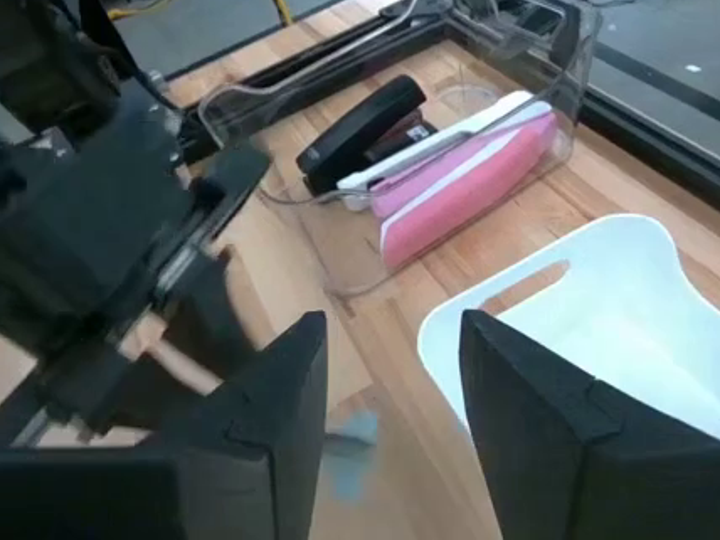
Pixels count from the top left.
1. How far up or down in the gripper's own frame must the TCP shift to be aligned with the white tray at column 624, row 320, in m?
0.099 meters down
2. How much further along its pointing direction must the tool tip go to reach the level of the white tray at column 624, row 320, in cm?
roughly 18.5 centimeters
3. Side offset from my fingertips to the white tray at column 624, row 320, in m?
0.153 meters right
